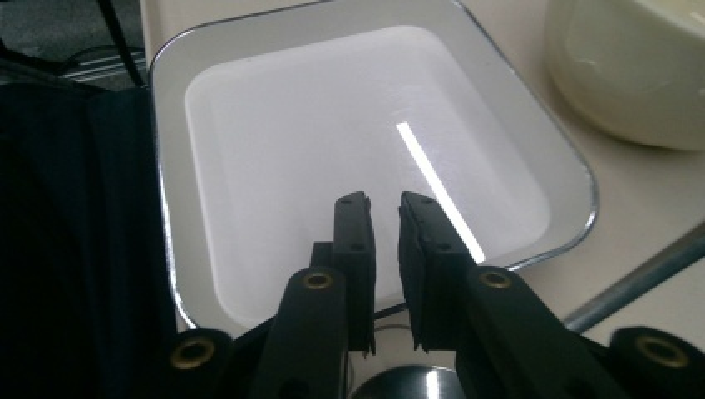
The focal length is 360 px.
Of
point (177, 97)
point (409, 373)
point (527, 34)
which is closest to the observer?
point (409, 373)

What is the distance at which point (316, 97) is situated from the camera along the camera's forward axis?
0.17 m

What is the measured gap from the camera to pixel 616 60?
0.13 meters

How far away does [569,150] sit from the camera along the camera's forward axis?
6.10 inches

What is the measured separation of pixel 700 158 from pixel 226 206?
0.20 meters

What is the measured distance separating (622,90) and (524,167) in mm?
43

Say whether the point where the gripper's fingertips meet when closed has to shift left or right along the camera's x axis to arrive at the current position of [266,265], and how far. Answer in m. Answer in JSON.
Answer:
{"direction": "left", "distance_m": 0.040}

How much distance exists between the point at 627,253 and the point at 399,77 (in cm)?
12.2

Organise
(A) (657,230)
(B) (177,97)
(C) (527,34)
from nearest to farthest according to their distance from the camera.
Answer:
(A) (657,230), (B) (177,97), (C) (527,34)

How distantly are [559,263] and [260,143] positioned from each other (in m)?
0.13

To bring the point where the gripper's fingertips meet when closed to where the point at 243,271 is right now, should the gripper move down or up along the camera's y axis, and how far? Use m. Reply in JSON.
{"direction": "down", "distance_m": 0.020}

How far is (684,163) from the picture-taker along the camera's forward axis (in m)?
0.16

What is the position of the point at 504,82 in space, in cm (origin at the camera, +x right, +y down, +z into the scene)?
(7.4, -5.7, 17.4)

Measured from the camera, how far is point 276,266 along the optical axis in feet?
0.44

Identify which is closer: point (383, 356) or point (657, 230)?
point (383, 356)

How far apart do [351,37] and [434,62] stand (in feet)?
0.15

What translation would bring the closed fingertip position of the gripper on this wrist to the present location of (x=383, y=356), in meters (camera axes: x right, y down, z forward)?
(0.002, 0.046, 0.008)

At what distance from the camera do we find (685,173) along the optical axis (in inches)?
6.04

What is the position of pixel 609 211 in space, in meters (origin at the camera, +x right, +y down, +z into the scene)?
(0.104, 0.005, 0.145)

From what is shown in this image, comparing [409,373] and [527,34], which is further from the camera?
[527,34]

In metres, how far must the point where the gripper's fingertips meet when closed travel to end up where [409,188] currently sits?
0.04

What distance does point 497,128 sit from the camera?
164 mm

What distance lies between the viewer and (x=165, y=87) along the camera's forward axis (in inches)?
6.64

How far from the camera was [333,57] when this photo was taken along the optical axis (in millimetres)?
185

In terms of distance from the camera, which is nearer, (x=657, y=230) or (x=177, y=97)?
(x=657, y=230)

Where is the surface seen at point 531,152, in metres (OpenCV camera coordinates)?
(0.079, -0.021, 0.158)
